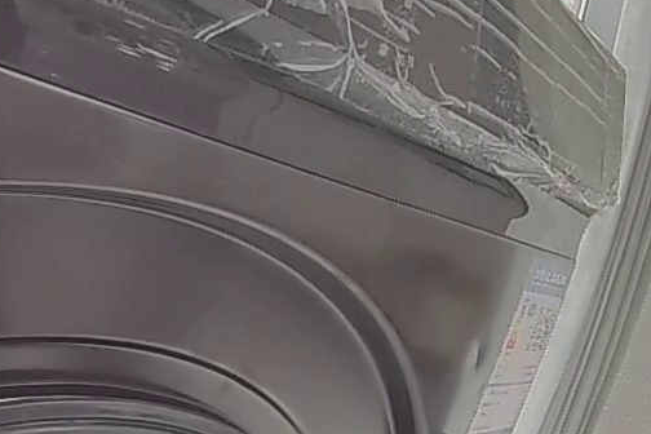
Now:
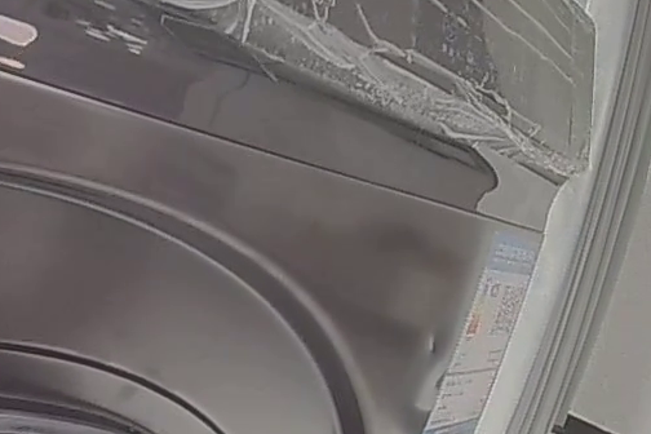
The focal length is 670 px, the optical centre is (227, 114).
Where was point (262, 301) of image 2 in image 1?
[340, 314]
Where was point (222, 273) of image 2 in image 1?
[310, 289]
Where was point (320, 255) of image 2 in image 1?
[389, 275]
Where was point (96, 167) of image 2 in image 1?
[222, 200]
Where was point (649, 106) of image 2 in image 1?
out of view
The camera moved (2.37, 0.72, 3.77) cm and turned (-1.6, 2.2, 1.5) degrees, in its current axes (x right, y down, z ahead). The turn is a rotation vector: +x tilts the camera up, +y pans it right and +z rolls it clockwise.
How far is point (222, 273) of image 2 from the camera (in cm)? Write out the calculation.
In image 1: (310, 289)
Lens distortion: small
Corrected for the turn = (310, 289) rotated by (1.6, -2.2, -1.5) degrees = (288, 267)
Disparity in x = 288 − 222 = 66 px
Pixels from centre = 288 − 227 = 61 px
Depth = (focal length × move right − pixels from centre × move ahead) / disparity = (670 × 2.37 − 61 × 3.77) / 66 = (1587.9 − 229.97) / 66 = 1357.93 / 66 = 20.6 cm
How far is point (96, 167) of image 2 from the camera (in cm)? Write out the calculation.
In image 1: (222, 200)
Lens distortion: small
Corrected for the turn = (222, 200) rotated by (1.6, -2.2, -1.5) degrees = (198, 182)
Disparity in x = 198 − 96 = 102 px
Pixels from centre = 198 − 227 = -29 px
Depth = (focal length × move right − pixels from centre × move ahead) / disparity = (670 × 2.37 − (-29) × 3.77) / 102 = (1587.9 − (-109.33)) / 102 = 1697.23 / 102 = 16.6 cm
